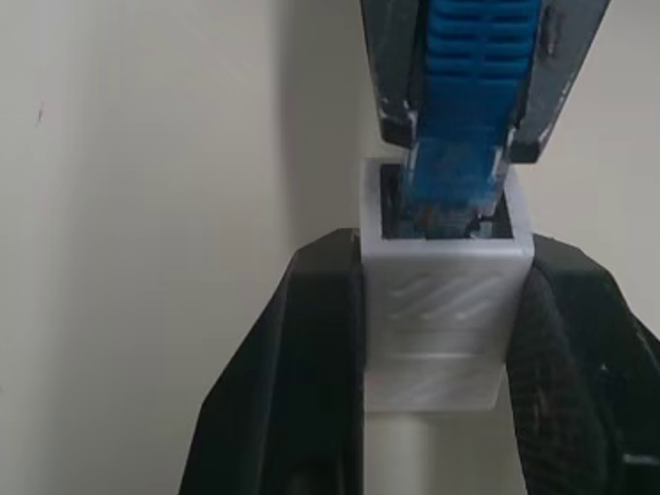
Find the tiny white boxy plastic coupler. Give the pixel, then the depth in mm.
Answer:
(439, 294), 86 mm
